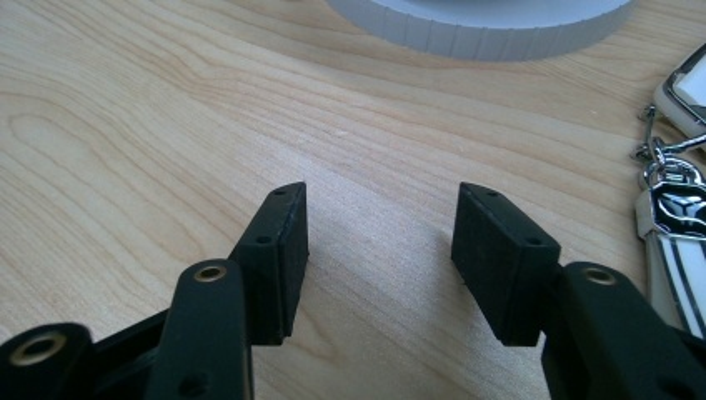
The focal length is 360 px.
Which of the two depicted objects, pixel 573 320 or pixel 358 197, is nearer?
pixel 573 320

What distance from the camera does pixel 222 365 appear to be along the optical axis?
47 millimetres

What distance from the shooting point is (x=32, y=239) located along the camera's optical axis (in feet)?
0.37

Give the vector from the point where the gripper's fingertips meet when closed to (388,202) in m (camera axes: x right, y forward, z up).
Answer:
(0.003, 0.006, 0.006)

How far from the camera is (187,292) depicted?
6.0cm

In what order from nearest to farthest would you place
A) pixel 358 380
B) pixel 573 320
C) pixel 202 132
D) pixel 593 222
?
pixel 573 320 < pixel 358 380 < pixel 593 222 < pixel 202 132

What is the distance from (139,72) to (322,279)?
0.393 feet

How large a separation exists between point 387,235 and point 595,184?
73 millimetres

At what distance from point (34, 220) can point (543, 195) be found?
0.17m

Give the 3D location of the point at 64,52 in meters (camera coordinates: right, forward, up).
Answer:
(-0.127, 0.158, 0.065)

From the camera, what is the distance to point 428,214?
0.12 meters

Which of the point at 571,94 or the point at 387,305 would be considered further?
the point at 571,94

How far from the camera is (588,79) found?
0.14 metres

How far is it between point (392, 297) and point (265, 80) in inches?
3.91

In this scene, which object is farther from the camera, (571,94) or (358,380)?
(571,94)

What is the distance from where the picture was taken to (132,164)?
0.417 ft

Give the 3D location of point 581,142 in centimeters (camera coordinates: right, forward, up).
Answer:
(8.3, 12.9, 2.1)

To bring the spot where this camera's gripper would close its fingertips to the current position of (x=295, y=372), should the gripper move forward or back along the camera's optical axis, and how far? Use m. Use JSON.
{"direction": "back", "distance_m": 0.019}

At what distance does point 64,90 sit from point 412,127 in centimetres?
14.1

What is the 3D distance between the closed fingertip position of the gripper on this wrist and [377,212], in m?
0.005

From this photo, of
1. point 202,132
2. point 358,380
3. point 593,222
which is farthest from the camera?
point 202,132

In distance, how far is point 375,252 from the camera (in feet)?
0.36

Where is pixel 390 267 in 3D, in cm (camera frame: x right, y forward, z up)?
(1.1, 10.7, -2.0)

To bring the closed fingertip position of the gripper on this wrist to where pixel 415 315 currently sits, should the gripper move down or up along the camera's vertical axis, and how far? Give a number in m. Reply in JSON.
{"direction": "down", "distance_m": 0.026}

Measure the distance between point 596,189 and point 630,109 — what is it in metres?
0.04

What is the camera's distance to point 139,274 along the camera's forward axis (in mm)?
107

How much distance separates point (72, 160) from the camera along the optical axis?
12.8 centimetres
